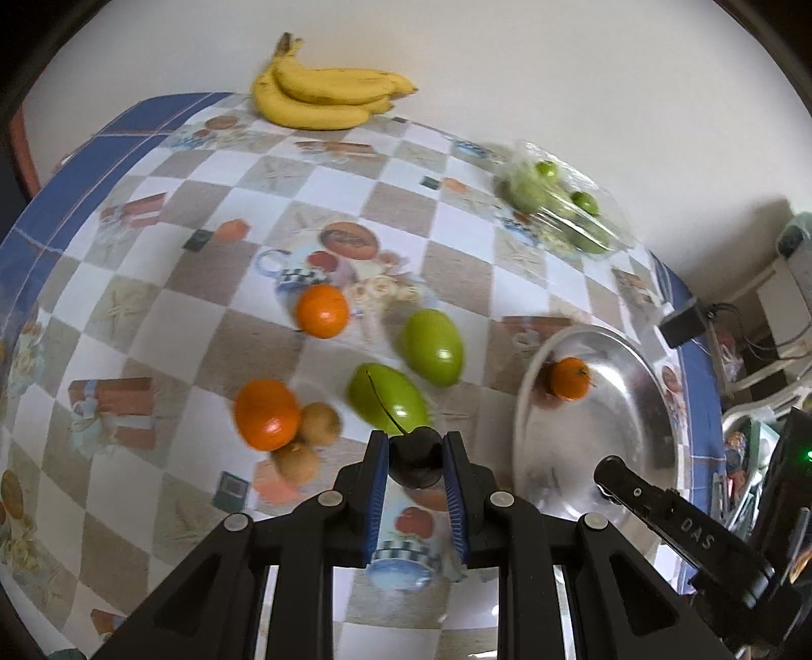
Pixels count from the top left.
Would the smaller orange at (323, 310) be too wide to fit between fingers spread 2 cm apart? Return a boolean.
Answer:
True
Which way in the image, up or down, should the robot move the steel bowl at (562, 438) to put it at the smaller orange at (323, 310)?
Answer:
Up.
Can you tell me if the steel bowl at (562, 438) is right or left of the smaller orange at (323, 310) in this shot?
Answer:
Right.
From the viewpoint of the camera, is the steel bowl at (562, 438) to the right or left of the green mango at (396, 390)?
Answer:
Right.
